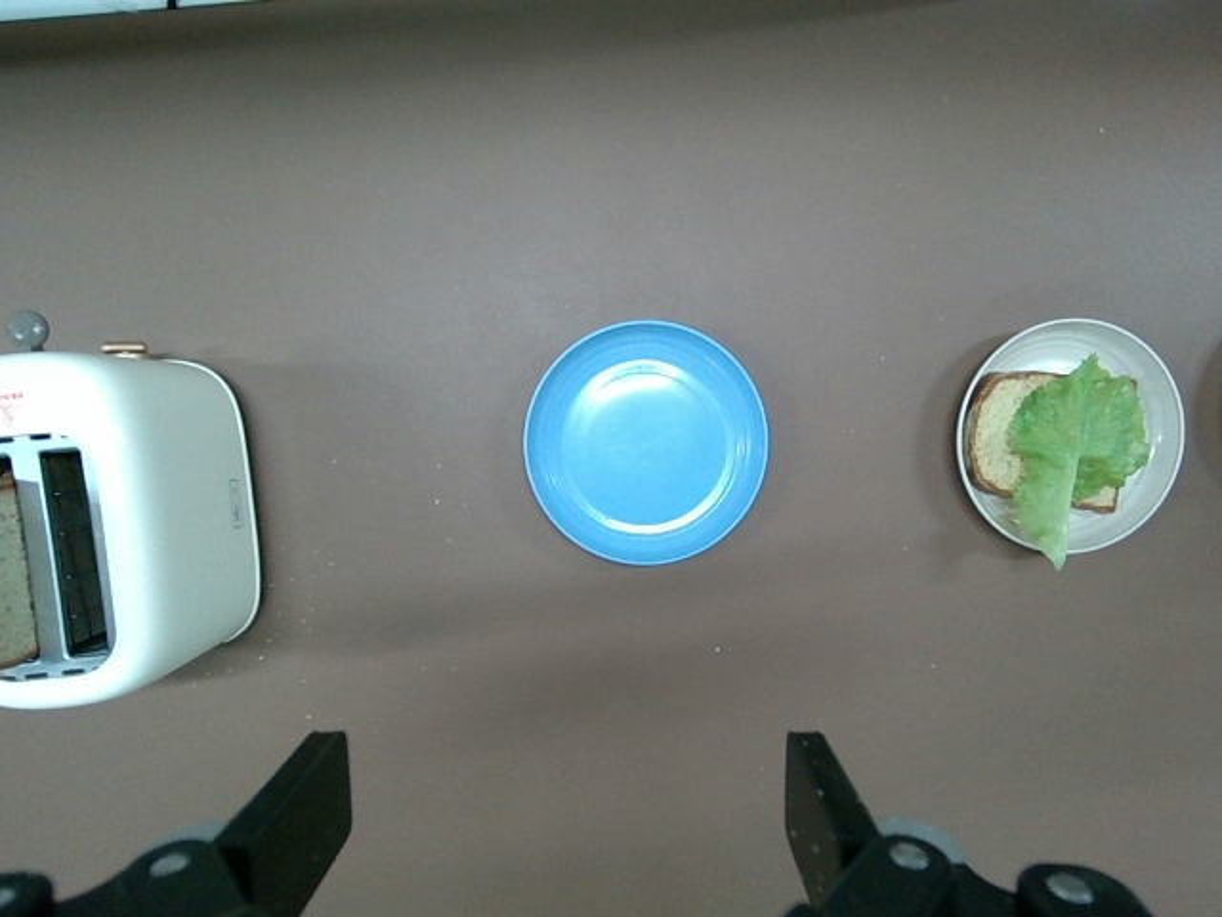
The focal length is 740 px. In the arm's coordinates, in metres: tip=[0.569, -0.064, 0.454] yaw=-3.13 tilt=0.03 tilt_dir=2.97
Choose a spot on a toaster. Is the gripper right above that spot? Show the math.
Toaster: pixel (128, 539)
Spot straight below the gripper: (588, 490)
Error right in the image ≈ -0.282 m
Error up in the image ≈ -0.004 m
Image right, in the arm's axes = (cos(yaw), sin(yaw)) = (cos(-3.13), sin(-3.13)) = (-1.000, -0.012)
Image up, in the arm's axes = (-sin(yaw), cos(yaw)) = (0.012, -1.000)
Move = error right × image right + error up × image up = -0.282 × (-1.000, -0.012) + (-0.004) × (0.012, -1.000) = (0.282, 0.007) m
Goal = tip + move = (0.569, -0.064) + (0.282, 0.007) = (0.851, -0.057) m
Distance to move = √(0.282² + 0.007²) = 0.282 m
Lined up (within 0.02 m)? 0.282 ≥ 0.02, so no
